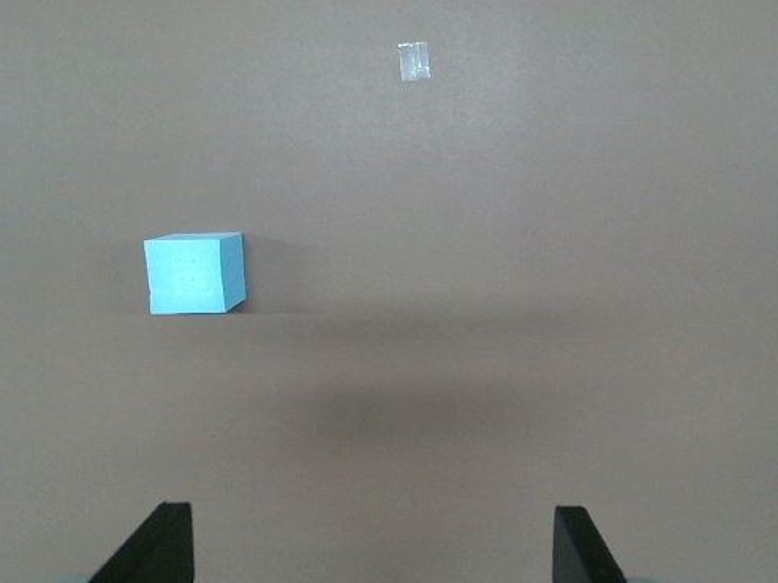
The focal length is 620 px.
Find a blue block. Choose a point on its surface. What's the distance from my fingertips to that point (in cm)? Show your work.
Where the fingertips would meet: pixel (376, 518), depth: about 16.4 cm
Blue block: pixel (196, 270), depth: about 48.7 cm
Forward = object depth - fingertip depth = 48.7 - 16.4 = 32.3 cm
Right of the fingertips: about -16.3 cm
Down from the fingertips: about -7.5 cm
Distance = sqrt(forward^2 + right^2 + down^2) = sqrt(32.3^2 + (-16.3)^2 + (-7.5)^2) = 36.9 cm
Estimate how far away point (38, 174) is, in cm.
52.2
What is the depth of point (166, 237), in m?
0.51
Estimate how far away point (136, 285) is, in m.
0.54
